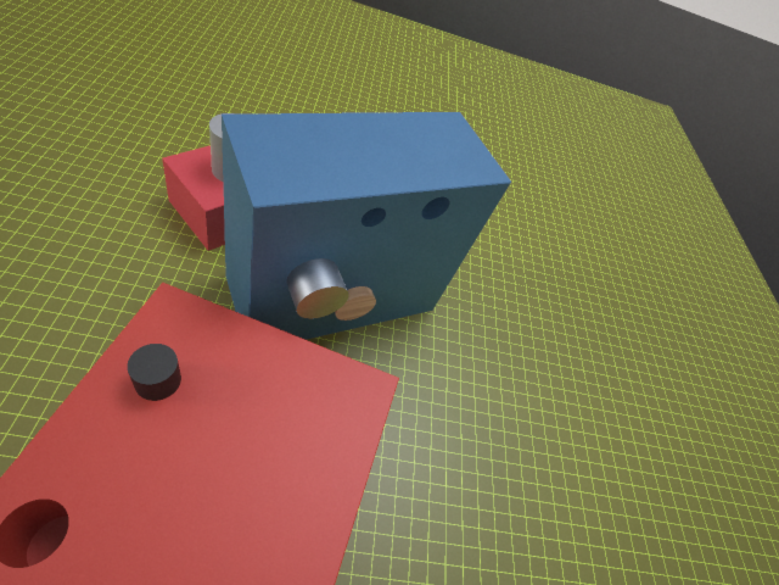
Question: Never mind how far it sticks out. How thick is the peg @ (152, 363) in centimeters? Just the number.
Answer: 2

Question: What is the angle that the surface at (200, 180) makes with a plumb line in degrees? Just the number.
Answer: 90

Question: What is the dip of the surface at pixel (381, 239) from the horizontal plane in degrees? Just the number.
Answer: 90

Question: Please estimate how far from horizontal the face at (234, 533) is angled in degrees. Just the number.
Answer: 0

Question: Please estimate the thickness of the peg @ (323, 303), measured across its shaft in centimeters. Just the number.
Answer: 3

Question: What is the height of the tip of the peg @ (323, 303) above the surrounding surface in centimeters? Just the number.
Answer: 2

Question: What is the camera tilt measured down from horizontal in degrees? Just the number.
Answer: 51

